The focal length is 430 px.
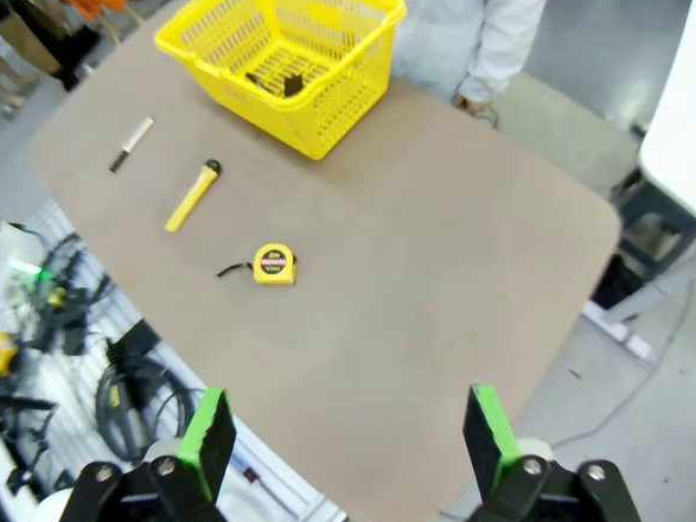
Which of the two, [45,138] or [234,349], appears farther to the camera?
[45,138]

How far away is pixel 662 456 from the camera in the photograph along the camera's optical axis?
1.171 metres

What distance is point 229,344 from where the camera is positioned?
0.601m

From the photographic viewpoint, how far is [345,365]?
0.568 metres

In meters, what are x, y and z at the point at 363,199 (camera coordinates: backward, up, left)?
(-0.650, 0.093, -0.023)

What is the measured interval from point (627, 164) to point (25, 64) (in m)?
4.066

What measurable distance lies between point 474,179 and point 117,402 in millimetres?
736

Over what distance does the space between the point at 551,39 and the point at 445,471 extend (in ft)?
7.323

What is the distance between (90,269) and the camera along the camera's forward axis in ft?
2.810

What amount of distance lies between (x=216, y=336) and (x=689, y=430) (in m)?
1.693

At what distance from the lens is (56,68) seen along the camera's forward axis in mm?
1966

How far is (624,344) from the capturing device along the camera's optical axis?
1324 millimetres

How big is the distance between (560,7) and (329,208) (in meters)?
2.312

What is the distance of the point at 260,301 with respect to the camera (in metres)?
0.617

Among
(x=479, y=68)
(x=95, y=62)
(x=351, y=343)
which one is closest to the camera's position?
(x=351, y=343)

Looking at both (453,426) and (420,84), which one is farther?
(420,84)

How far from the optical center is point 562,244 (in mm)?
581

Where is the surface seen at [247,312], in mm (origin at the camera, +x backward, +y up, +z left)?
(-615, -75, 147)

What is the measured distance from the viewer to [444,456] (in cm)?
50.7

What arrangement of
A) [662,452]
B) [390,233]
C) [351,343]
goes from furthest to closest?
[662,452] > [390,233] > [351,343]

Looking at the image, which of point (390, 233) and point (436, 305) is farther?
point (390, 233)

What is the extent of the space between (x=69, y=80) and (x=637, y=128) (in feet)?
10.318

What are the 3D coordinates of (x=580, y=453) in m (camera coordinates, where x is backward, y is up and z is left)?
(-1.244, -0.669, -0.812)
